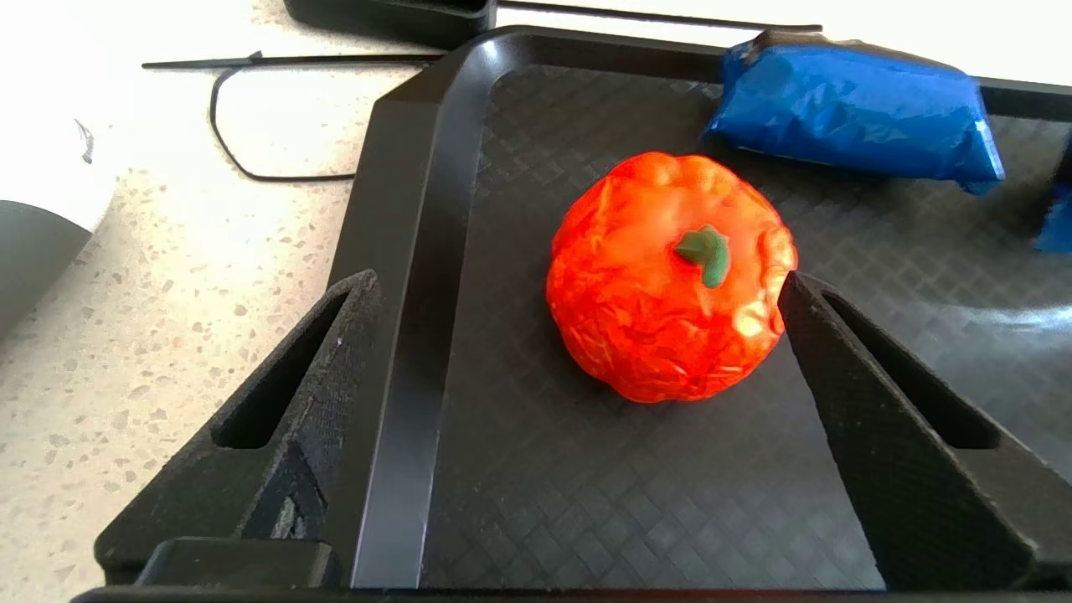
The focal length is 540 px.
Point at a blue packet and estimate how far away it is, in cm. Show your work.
Position in the image: (854, 105)
Edge pixels: (852, 167), (876, 46)
Size in pixels = sqrt((876 - 852)^2 + (167 - 46)^2) = 123 px
True size ≈ 4.8 cm
Depth = focal length * true size / size in pixels = 540 * 4.8 / 123 = 21.1 cm
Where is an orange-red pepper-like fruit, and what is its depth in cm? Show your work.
Position in the image: (672, 248)
Edge pixels: (582, 368), (758, 192)
Size in pixels = sqrt((758 - 582)^2 + (368 - 192)^2) = 249 px
True size ≈ 7.9 cm
Depth = focal length * true size / size in pixels = 540 * 7.9 / 249 = 17.1 cm
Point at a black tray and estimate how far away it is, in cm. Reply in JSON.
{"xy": [600, 491], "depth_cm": 18.0}
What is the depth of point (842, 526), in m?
0.181
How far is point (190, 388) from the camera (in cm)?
19.2
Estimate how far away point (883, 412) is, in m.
0.087
